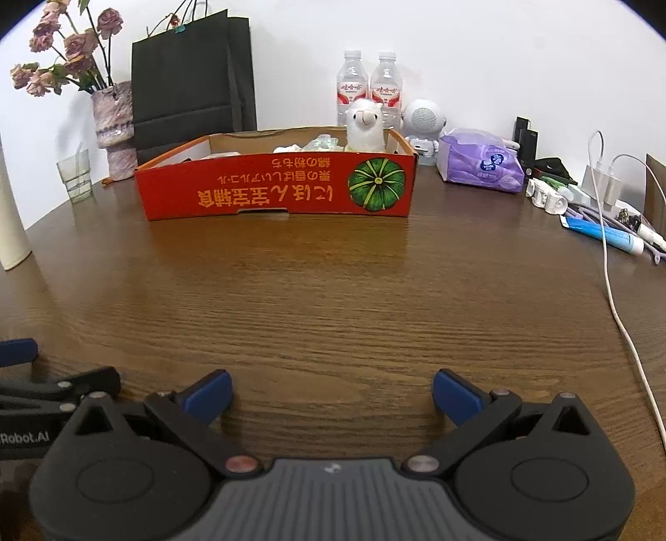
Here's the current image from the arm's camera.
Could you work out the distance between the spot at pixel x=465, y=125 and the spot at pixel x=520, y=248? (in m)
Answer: 0.405 metres.
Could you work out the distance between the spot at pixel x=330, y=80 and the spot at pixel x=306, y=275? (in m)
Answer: 0.501 metres.
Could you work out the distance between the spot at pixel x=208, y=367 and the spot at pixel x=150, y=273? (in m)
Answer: 0.134 metres.
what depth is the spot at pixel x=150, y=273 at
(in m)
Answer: 0.237 metres.
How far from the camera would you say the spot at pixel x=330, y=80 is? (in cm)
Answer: 50.7 centimetres.
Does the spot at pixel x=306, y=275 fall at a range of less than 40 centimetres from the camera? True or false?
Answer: True.
